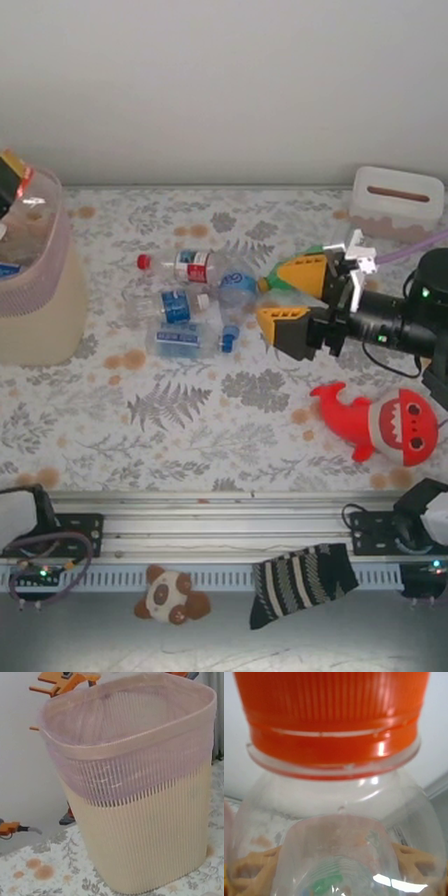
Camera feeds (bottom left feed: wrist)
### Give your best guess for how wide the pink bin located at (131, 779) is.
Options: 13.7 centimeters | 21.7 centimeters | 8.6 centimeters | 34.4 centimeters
21.7 centimeters

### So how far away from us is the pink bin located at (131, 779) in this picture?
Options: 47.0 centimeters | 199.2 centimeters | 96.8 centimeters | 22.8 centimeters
47.0 centimeters

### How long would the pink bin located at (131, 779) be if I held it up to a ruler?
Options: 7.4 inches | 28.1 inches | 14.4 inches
14.4 inches

